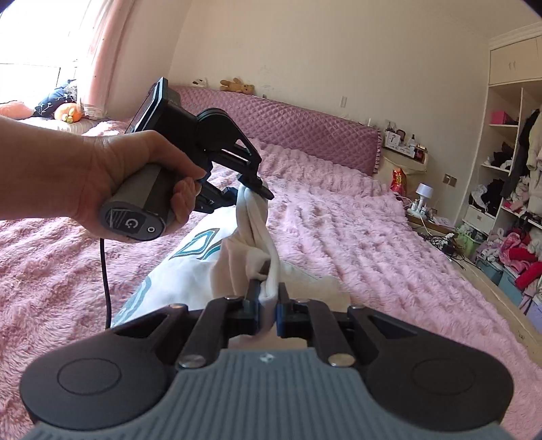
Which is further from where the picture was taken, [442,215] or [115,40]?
[442,215]

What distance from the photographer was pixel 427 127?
74.85 inches

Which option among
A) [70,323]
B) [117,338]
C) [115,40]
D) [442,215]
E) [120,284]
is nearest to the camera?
[117,338]

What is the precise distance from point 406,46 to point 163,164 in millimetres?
2627

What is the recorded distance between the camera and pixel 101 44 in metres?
1.027

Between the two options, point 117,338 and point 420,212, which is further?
point 420,212

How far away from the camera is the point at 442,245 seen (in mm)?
1102

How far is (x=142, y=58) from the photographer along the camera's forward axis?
5.087 ft

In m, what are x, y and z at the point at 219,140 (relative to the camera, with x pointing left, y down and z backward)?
(0.047, -0.086, -0.238)

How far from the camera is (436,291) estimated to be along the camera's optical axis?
1.612 feet

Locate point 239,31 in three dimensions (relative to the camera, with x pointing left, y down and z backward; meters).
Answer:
(0.258, -1.847, -1.845)

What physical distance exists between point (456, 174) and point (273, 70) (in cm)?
205.4

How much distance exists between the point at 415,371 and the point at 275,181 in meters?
1.343

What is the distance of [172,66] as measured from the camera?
78.65 inches

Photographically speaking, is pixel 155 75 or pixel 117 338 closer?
pixel 117 338

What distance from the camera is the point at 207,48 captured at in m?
1.928

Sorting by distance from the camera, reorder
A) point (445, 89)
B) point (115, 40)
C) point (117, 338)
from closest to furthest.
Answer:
point (117, 338) < point (115, 40) < point (445, 89)

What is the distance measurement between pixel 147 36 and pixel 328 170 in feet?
6.054

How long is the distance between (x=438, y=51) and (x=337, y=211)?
2.253 metres

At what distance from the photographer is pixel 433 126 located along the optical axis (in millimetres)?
1888

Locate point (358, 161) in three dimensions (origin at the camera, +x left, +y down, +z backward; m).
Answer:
(-0.712, -0.515, -1.837)

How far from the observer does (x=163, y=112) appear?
205 mm

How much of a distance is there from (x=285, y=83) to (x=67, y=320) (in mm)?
2285
